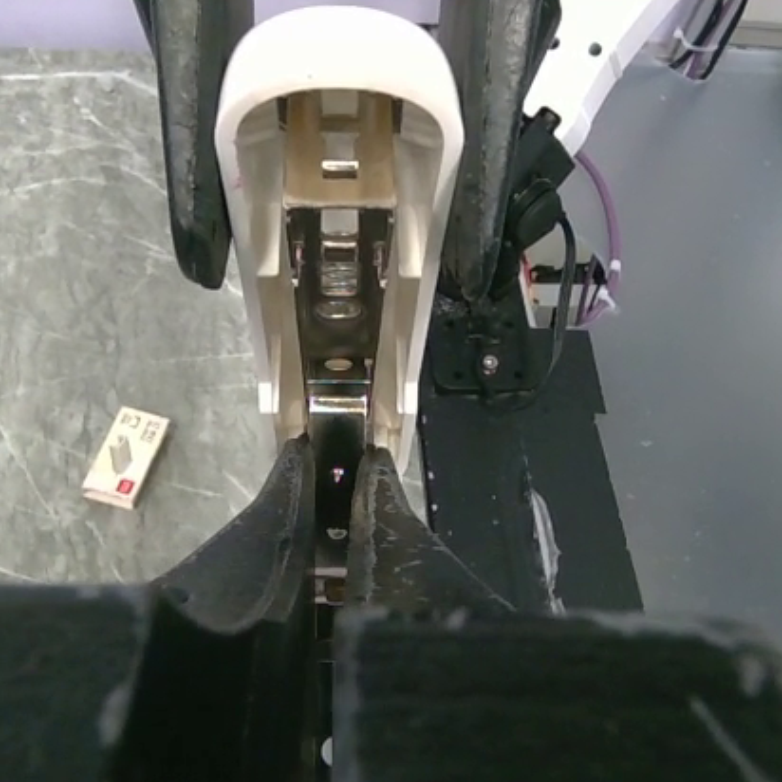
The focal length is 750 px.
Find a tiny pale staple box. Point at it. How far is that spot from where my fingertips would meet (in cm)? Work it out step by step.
Where the fingertips would meet: at (347, 463), depth ~ 14.9 cm
Tiny pale staple box: at (128, 450), depth ~ 42.5 cm
Forward = object depth - fingertip depth = 42.5 - 14.9 = 27.6 cm
Right of the fingertips ~ -13.7 cm
Down from the fingertips ~ 2.6 cm
Distance = sqrt(forward**2 + right**2 + down**2) = sqrt(27.6**2 + (-13.7)**2 + 2.6**2) = 30.9 cm
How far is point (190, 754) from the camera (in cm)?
4.1
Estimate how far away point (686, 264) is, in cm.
56.5
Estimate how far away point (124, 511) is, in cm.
42.3
